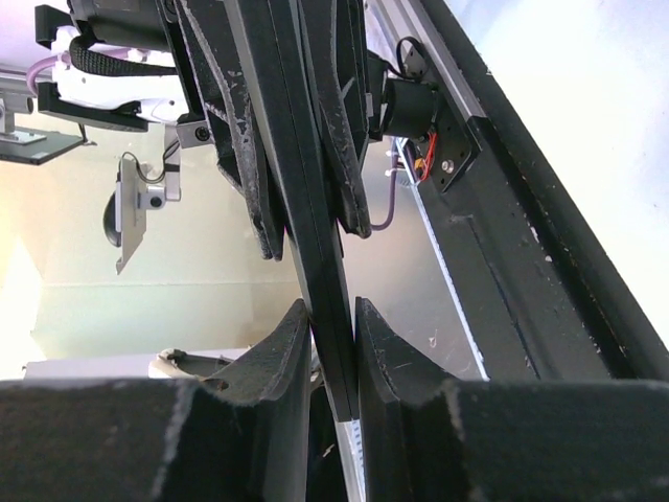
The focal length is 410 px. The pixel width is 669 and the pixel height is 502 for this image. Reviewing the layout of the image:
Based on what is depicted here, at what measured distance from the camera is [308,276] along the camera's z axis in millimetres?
106

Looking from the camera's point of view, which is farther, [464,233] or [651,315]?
[464,233]

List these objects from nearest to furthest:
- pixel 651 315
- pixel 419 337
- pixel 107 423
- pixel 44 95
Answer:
pixel 107 423 → pixel 651 315 → pixel 44 95 → pixel 419 337

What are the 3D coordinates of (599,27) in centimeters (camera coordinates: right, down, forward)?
(18.8, -16.3, 29.2)

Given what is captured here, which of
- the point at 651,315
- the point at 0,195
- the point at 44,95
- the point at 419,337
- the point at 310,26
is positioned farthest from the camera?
the point at 0,195

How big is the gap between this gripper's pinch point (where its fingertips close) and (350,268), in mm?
576

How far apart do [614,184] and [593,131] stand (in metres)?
0.045

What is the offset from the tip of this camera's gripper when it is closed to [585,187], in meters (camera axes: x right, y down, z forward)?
(0.186, -0.066, 0.153)

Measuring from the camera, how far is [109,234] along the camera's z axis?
0.663m

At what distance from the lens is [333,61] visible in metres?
0.096

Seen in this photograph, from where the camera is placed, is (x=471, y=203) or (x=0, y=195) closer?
(x=471, y=203)

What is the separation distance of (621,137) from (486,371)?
232mm

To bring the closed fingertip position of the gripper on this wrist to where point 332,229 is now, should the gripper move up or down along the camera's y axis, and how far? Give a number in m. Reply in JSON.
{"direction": "up", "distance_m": 0.023}

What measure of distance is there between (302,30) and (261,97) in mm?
19

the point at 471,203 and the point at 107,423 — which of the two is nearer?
the point at 107,423

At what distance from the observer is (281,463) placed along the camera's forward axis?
0.215ft

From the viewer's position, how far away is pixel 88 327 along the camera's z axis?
1.575 m

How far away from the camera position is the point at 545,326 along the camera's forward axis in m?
0.332

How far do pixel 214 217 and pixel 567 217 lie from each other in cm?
144.7

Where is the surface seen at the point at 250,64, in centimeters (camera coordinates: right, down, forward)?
(-1.7, -3.7, 7.9)

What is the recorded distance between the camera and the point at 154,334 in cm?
167.8

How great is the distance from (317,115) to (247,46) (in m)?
0.021

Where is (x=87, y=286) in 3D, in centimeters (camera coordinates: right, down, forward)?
(-94.4, 12.1, 151.8)

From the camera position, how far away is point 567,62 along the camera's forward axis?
12.49 inches

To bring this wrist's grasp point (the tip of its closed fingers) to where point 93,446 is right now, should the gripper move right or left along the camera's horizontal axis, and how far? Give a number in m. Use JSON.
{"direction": "left", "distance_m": 0.018}

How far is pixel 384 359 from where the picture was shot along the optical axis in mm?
85

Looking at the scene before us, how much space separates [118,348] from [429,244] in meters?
1.579
